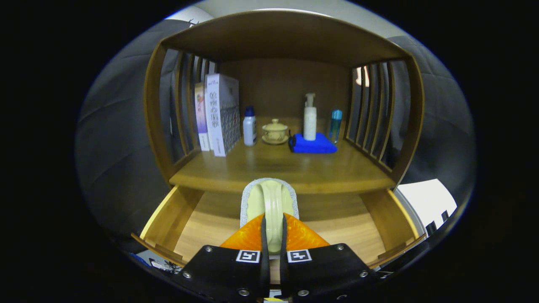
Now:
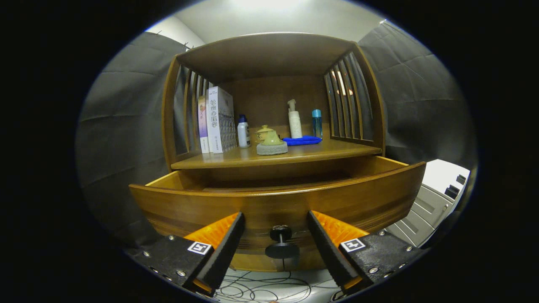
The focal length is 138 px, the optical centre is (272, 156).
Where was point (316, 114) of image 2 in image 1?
[336, 116]
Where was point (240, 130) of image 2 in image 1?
[246, 126]
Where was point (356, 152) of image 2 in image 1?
[370, 186]
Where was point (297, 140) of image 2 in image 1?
[311, 146]
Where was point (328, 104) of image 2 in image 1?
[350, 101]
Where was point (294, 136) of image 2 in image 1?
[306, 136]
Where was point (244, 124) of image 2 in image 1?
[251, 119]
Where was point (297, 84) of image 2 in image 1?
[319, 72]
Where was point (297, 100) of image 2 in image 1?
[317, 92]
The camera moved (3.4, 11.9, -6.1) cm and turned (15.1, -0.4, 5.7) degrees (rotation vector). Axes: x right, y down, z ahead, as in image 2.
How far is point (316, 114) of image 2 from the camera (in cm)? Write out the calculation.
Match in image 1: (336, 116)
Lens distortion: too large to triangulate
Depth by eye ≈ 47.8 cm
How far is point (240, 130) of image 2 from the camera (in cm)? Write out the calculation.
Match in image 1: (246, 126)
Lens distortion: too large to triangulate
Depth by eye ≈ 46.4 cm
